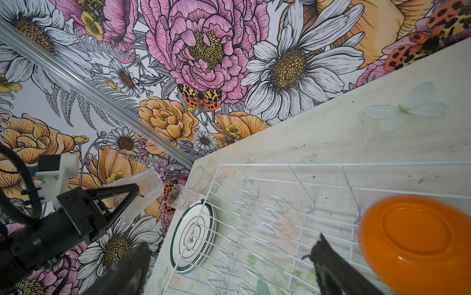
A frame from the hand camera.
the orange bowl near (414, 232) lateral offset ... right: 8 in
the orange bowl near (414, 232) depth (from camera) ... 7 in
